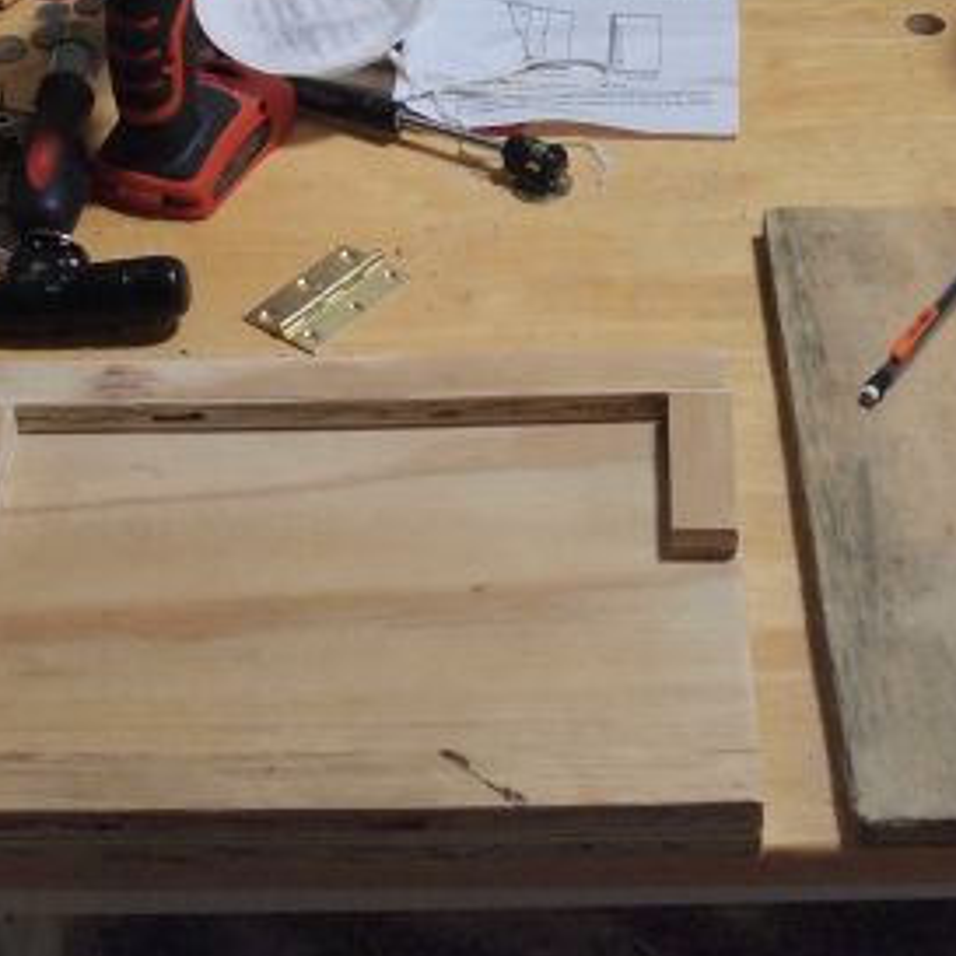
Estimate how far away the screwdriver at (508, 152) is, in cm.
116.2
